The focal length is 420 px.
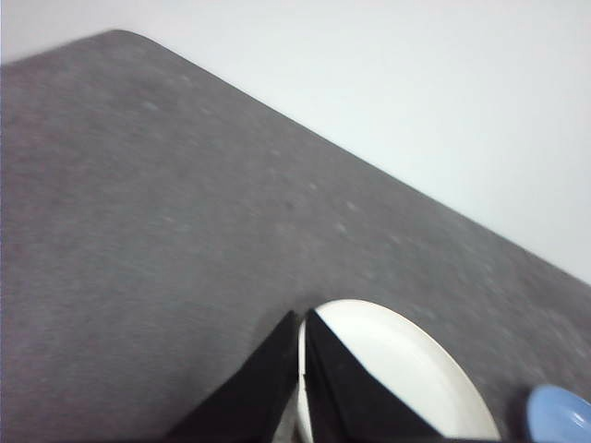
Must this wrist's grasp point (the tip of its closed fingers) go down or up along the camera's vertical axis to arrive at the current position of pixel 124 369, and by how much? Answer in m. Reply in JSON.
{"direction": "down", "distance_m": 0.064}

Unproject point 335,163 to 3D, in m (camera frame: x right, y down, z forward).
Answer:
(0.055, -0.097, 0.696)

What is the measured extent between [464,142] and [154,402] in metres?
0.66

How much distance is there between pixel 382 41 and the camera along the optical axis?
0.65 metres

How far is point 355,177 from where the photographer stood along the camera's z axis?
696mm

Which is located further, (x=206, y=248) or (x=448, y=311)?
(x=448, y=311)

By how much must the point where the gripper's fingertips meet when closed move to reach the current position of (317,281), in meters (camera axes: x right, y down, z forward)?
(0.014, 0.032, 0.311)

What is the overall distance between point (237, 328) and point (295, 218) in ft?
0.64

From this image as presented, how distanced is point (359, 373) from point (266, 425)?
2.3 centimetres

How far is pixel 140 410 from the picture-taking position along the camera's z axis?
0.830ft

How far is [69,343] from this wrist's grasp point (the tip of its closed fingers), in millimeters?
205

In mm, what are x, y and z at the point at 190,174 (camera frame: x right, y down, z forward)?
(-123, -52, 460)

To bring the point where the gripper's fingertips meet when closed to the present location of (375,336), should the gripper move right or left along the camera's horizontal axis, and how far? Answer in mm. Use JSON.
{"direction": "right", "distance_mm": 69}

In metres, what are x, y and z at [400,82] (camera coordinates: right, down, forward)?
(0.159, -0.228, 0.686)

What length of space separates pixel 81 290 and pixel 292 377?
0.24 m

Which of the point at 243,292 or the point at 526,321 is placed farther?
the point at 526,321

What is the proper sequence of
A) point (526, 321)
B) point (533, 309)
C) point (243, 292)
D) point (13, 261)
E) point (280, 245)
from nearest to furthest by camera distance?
point (13, 261) < point (243, 292) < point (280, 245) < point (526, 321) < point (533, 309)

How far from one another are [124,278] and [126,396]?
9.2cm

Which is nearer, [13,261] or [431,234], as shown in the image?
[13,261]

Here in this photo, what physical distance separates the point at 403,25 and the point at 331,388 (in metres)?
0.67

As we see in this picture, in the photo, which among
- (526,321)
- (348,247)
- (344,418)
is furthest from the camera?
(526,321)

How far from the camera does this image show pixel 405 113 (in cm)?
71.4

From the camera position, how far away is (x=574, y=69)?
25.88 inches

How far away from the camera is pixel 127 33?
657mm

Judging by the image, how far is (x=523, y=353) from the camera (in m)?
0.55

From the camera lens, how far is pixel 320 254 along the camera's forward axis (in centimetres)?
47.5

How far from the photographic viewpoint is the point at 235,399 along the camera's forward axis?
0.254 ft
